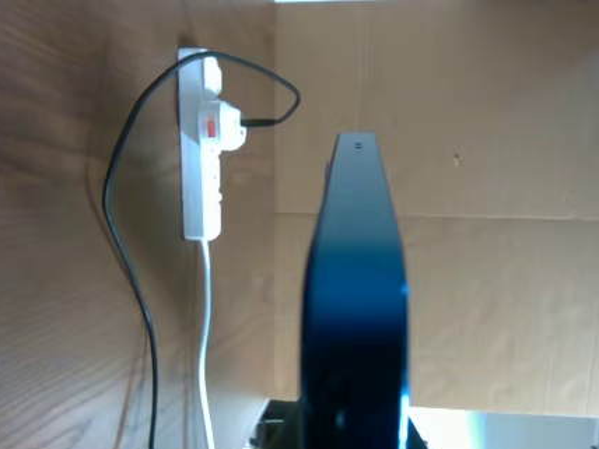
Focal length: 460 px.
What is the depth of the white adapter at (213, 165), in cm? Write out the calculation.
True size ≈ 20.0 cm
Endpoints: (209, 57), (216, 235)
Apparent size = √((216 − 209)² + (235 − 57)²) = 178 px
Depth = focal length × true size ÷ apparent size = 460 × 20.0 ÷ 178 = 51.7 cm
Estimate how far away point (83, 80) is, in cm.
33.0
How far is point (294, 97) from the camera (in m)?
0.91
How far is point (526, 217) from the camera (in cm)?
89.6
